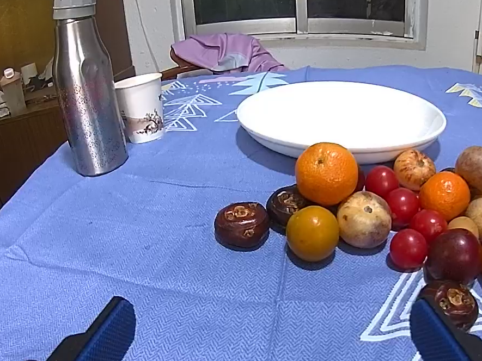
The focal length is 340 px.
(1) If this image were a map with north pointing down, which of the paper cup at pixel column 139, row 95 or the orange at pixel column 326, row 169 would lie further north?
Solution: the orange
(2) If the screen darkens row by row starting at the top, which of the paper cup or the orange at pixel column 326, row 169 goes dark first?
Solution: the paper cup
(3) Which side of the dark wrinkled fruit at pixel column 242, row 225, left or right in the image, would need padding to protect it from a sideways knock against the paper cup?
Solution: left
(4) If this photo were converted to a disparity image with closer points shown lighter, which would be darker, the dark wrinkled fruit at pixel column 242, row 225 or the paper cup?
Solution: the paper cup
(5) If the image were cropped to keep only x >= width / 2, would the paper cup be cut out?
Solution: yes
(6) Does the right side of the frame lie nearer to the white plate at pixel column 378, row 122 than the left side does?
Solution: yes
